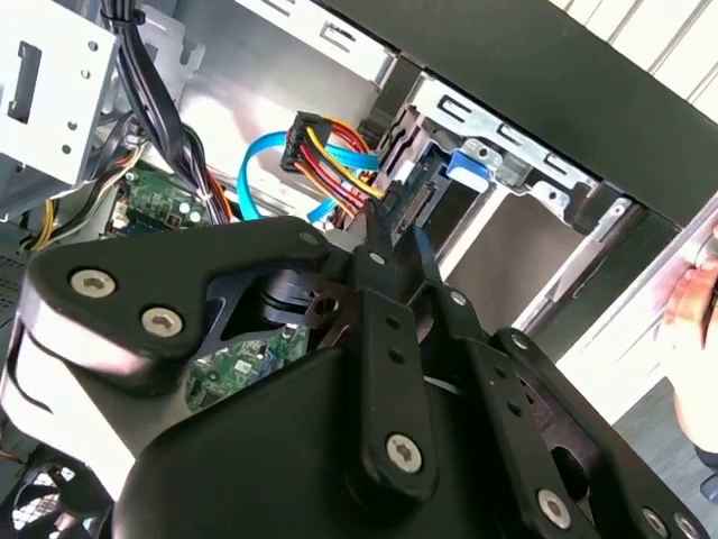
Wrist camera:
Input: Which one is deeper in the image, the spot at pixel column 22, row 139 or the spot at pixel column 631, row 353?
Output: The spot at pixel column 631, row 353
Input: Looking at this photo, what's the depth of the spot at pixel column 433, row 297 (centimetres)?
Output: Roughly 12.2 centimeters
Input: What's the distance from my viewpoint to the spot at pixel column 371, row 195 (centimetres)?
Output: Roughly 17.8 centimeters
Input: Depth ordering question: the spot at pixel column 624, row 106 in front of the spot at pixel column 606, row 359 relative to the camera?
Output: Yes
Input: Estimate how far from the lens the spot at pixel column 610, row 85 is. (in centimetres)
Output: Roughly 15.0 centimeters
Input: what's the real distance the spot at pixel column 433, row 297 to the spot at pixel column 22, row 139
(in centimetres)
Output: Roughly 16.3 centimeters
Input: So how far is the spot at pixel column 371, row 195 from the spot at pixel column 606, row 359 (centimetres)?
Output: Roughly 36.0 centimeters
